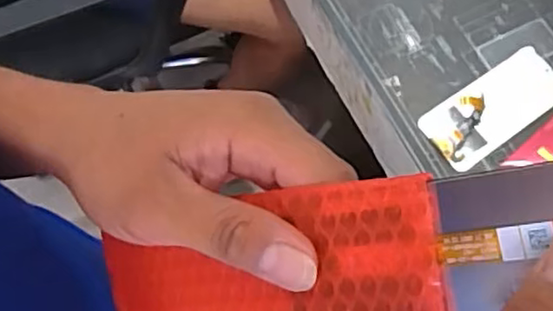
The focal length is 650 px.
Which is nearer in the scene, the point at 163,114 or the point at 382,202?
the point at 382,202

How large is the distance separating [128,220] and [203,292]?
0.159 ft

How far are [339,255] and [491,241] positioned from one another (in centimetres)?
5.5

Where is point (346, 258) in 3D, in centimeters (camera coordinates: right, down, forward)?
(2.5, 3.6, 22.4)

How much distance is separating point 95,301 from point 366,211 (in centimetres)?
15.9

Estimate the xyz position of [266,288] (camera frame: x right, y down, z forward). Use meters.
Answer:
(-0.004, 0.051, 0.245)

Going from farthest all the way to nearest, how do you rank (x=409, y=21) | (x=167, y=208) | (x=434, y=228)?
(x=409, y=21) > (x=167, y=208) > (x=434, y=228)

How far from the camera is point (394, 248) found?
0.210 meters

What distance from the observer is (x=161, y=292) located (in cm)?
28.4

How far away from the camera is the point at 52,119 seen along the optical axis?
0.280 meters

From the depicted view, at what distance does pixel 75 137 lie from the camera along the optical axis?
268 millimetres

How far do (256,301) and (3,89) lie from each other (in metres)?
0.154

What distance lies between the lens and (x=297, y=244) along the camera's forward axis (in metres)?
0.224

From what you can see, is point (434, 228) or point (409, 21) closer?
point (434, 228)

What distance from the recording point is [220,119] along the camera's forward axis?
0.801ft

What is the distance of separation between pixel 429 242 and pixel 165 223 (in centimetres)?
9.5

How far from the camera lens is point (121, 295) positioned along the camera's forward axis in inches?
11.84

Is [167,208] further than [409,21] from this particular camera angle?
No

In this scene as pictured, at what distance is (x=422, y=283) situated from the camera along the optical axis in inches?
8.01

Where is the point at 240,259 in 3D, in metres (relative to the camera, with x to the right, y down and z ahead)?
(-0.013, 0.037, 0.228)

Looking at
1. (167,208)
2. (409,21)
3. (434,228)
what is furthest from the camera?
(409,21)

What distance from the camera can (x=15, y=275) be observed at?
0.860ft
